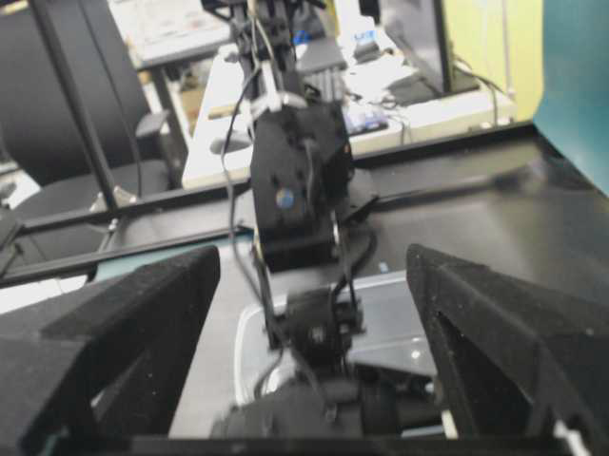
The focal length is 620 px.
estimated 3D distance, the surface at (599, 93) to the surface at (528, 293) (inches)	27.5
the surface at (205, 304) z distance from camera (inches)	5.6
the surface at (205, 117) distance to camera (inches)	52.7
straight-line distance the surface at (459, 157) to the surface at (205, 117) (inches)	25.9
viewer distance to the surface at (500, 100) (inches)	44.6
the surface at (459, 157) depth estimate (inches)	33.9
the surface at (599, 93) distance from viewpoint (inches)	28.0
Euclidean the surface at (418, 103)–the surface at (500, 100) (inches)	6.0
